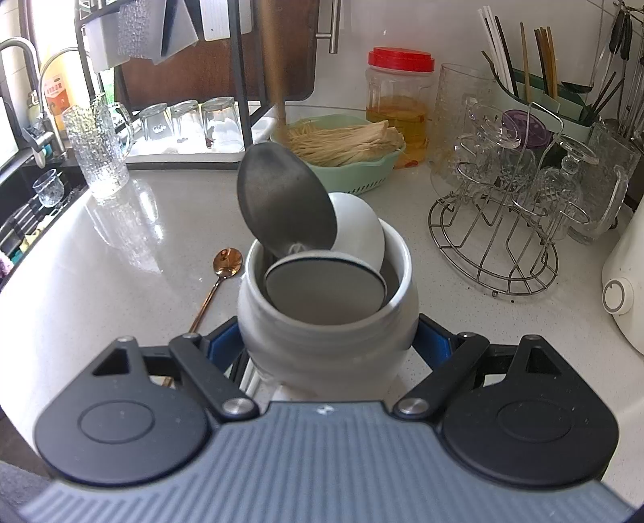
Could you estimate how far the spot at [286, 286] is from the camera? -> 9.4 centimetres
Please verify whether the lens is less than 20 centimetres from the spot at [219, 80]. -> no
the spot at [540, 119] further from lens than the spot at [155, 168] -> no
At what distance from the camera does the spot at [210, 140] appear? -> 40.5 centimetres
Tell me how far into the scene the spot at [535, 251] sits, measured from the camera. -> 28.5 centimetres
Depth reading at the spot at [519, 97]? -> 30.5 centimetres
